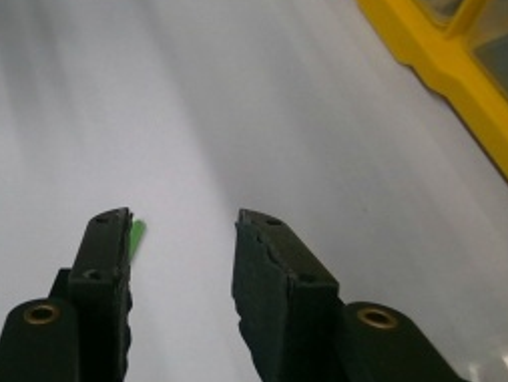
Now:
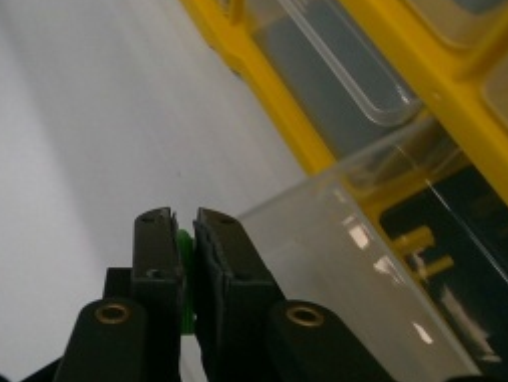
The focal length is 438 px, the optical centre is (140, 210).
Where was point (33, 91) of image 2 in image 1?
[184, 100]
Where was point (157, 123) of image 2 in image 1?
[336, 147]
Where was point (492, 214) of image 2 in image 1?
out of view
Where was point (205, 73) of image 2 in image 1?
[394, 93]
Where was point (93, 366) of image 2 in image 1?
on the gripper
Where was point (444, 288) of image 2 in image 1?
out of view
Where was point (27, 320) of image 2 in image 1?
[179, 363]
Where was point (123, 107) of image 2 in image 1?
[293, 125]
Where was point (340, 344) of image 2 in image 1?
on the gripper
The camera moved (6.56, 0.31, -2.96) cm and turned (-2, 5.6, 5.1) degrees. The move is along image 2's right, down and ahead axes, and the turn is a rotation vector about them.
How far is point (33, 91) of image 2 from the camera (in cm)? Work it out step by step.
Same point in image 1: (184, 100)
Lens distortion: small
Without the rotation = (184, 100) rotated by (2, -5.6, -5.1) degrees = (131, 82)
Disparity in x = 131 - 33 = 98 px
Pixels from centre = 131 - 140 = -9 px
Depth = (focal length * move right - pixels from centre * move ahead) / disparity = (438 * 6.56 - (-9) * (-2.96)) / 98 = (2873.28 - 26.64) / 98 = 2846.64 / 98 = 29.0 cm
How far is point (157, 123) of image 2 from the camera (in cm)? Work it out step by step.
Same point in image 1: (336, 147)
Lens distortion: small
Without the rotation = (336, 147) rotated by (2, -5.6, -5.1) degrees = (281, 119)
Disparity in x = 281 - 157 = 124 px
Pixels from centre = 281 - 140 = 141 px
Depth = (focal length * move right - pixels from centre * move ahead) / disparity = (438 * 6.56 - 141 * (-2.96)) / 124 = (2873.28 - (-417.36)) / 124 = 3290.64 / 124 = 26.5 cm
